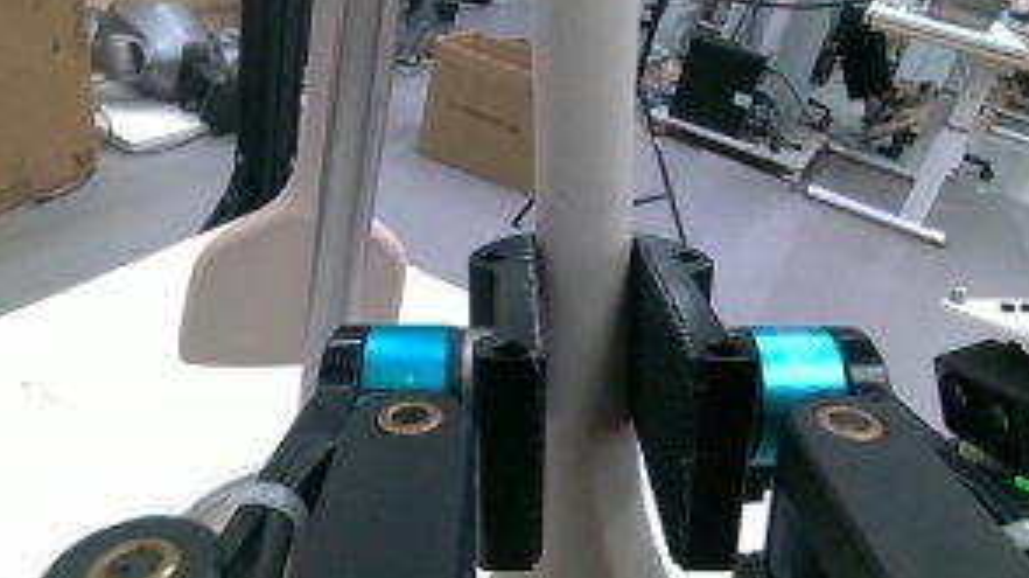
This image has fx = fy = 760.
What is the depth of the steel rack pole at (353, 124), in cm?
23.1
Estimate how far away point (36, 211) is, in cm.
172.9
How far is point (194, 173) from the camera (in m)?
2.040
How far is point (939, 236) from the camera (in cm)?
271.0
